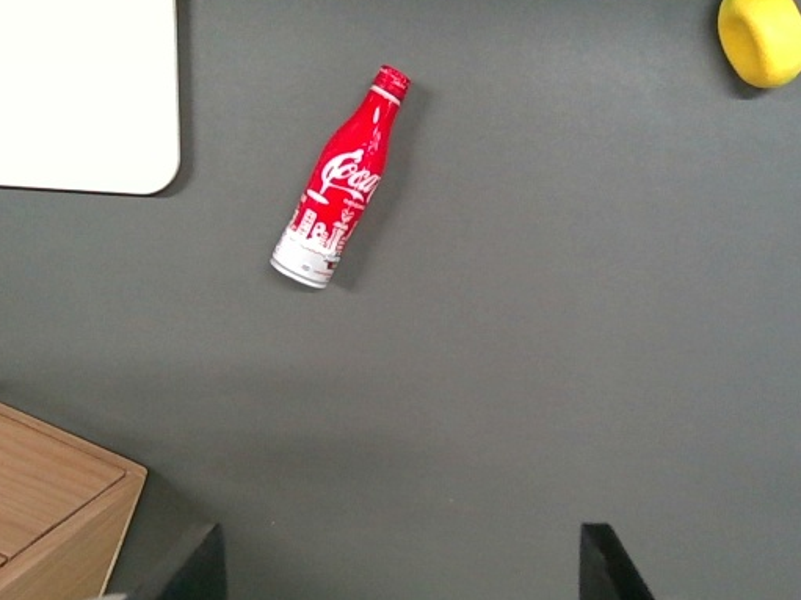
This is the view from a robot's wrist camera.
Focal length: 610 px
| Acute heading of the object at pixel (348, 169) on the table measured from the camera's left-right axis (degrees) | 62 |
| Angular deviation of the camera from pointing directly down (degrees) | 10 |
